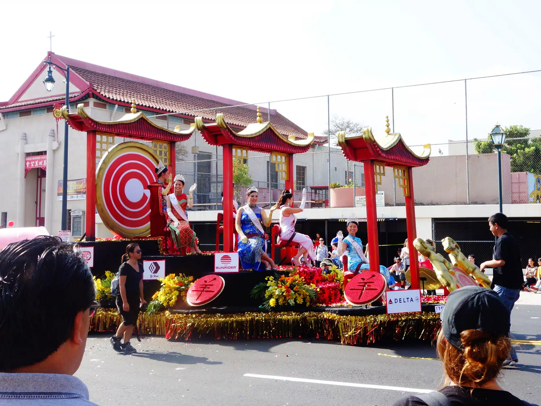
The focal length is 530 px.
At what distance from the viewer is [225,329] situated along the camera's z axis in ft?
28.3

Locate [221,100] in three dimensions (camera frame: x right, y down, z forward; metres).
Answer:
(-3.16, -6.52, 33.75)

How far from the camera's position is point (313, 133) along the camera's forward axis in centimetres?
1160

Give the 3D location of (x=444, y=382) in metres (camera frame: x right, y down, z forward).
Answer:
(0.61, 0.63, 1.87)

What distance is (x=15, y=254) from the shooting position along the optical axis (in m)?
1.38

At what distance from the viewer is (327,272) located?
9.79 meters

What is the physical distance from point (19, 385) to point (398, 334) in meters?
7.31

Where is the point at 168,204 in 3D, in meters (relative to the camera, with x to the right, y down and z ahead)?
(-2.03, 0.04, 10.49)

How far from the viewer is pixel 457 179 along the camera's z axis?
19657mm

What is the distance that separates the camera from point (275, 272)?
9.54 metres

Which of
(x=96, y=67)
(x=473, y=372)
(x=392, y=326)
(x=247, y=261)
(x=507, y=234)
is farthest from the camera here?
(x=96, y=67)

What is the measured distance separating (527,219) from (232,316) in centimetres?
1355

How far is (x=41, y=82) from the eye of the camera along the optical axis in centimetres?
2836

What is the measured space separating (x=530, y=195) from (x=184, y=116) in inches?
632

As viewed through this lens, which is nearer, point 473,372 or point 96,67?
point 473,372

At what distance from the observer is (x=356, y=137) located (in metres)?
8.27

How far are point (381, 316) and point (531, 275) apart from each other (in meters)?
11.3

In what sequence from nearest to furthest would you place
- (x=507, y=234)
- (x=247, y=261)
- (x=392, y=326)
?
(x=507, y=234) → (x=392, y=326) → (x=247, y=261)

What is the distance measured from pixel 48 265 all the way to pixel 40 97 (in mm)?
29661

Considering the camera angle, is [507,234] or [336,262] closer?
[507,234]

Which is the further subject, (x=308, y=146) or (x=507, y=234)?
(x=308, y=146)

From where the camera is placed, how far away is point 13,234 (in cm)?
477

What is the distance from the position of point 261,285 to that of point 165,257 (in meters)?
1.85
